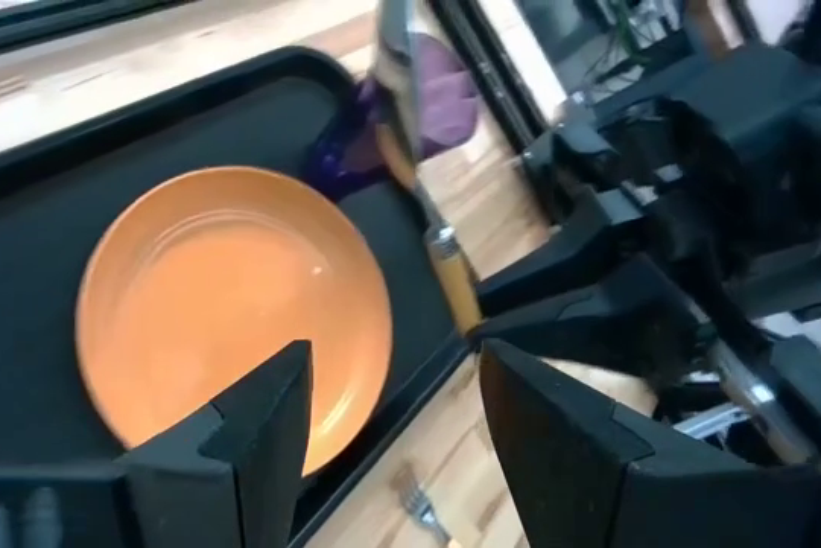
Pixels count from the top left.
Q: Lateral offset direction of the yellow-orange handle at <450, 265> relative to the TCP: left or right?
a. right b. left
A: a
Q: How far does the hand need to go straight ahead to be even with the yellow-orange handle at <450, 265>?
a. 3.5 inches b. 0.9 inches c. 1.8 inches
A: a
